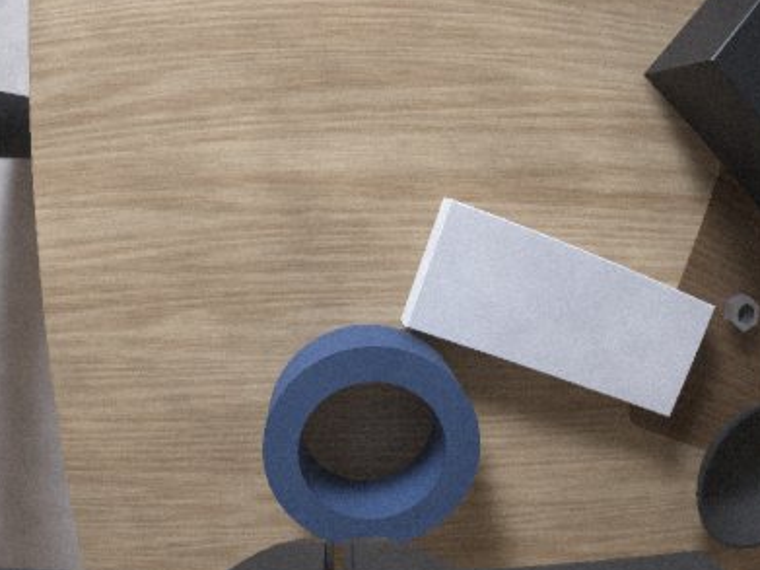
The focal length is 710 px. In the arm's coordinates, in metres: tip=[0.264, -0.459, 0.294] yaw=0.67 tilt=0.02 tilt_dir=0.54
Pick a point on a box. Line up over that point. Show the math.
Box: at (554, 308)
Spot straight below the gripper: (327, 318)
Offset right in the picture: about 0.121 m
Offset up in the picture: about 0.010 m
Picture right, in the arm's axes = (cos(yaw), sin(yaw)) = (cos(0.67), sin(0.67)) = (0.784, 0.621)
Picture up, in the arm's axes = (-sin(yaw), cos(yaw)) = (-0.621, 0.784)
Move = offset right * picture right + offset up * picture up = 0.121 * (0.784, 0.621) + 0.010 * (-0.621, 0.784) = (0.089, 0.083) m
Goal = tip + move = (0.264, -0.459) + (0.089, 0.083) = (0.353, -0.376) m
Distance to move = sqrt(0.089^2 + 0.083^2) = 0.122 m
Lined up already (within 0.02 m)? 0.122 >= 0.02, so no
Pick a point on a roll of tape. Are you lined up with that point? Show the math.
Roll of tape: at (387, 497)
Spot straight below the gripper: (327, 318)
Offset right in the picture: about 0.032 m
Offset up in the picture: about -0.095 m
Picture right, in the arm's axes = (cos(yaw), sin(yaw)) = (cos(0.67), sin(0.67)) = (0.784, 0.621)
Picture up, in the arm's axes = (-sin(yaw), cos(yaw)) = (-0.621, 0.784)
Move = offset right * picture right + offset up * picture up = 0.032 * (0.784, 0.621) + (-0.095) * (-0.621, 0.784) = (0.084, -0.055) m
Goal = tip + move = (0.264, -0.459) + (0.084, -0.055) = (0.348, -0.514) m
Distance to move = sqrt(0.084^2 + (-0.055)^2) = 0.100 m
Lined up (within 0.02 m)? 0.100 >= 0.02, so no
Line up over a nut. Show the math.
Nut: at (749, 314)
Spot straight below the gripper: (327, 318)
Offset right in the picture: about 0.259 m
Offset up in the picture: about 0.003 m
Picture right, in the arm's axes = (cos(yaw), sin(yaw)) = (cos(0.67), sin(0.67)) = (0.784, 0.621)
Picture up, in the arm's axes = (-sin(yaw), cos(yaw)) = (-0.621, 0.784)
Move = offset right * picture right + offset up * picture up = 0.259 * (0.784, 0.621) + 0.003 * (-0.621, 0.784) = (0.201, 0.163) m
Goal = tip + move = (0.264, -0.459) + (0.201, 0.163) = (0.465, -0.296) m
Distance to move = sqrt(0.201^2 + 0.163^2) = 0.259 m
Lined up already (within 0.02 m)? 0.259 >= 0.02, so no
